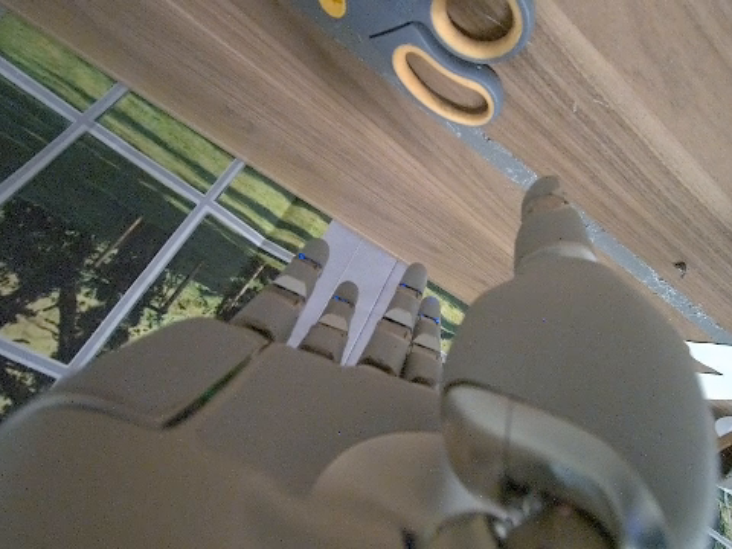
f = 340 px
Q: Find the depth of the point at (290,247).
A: 449 millimetres
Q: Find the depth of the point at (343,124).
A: 292 millimetres
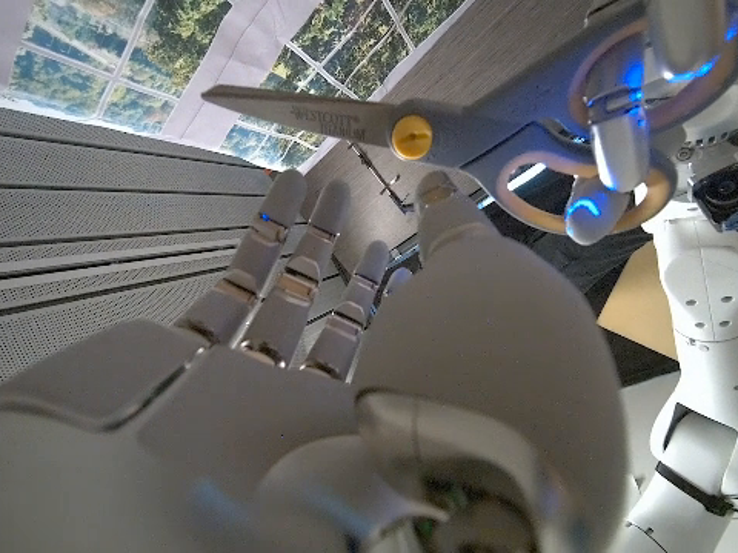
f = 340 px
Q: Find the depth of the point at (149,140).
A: 1670 millimetres
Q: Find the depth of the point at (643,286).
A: 2063 millimetres
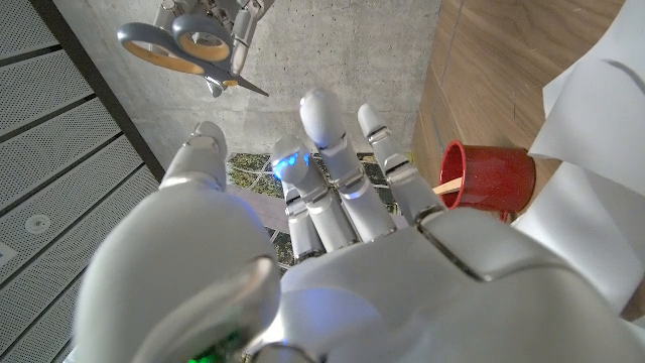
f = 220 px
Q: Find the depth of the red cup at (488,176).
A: 271 millimetres
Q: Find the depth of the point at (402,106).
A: 923 millimetres
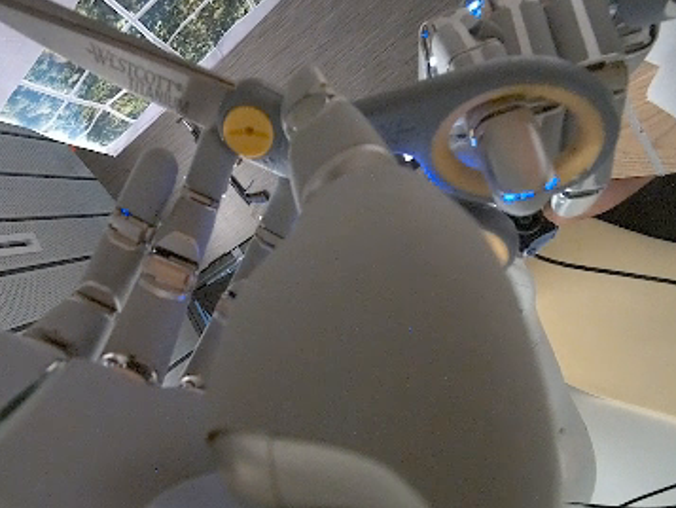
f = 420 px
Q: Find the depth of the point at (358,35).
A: 1805 millimetres
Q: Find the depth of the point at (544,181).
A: 142 millimetres
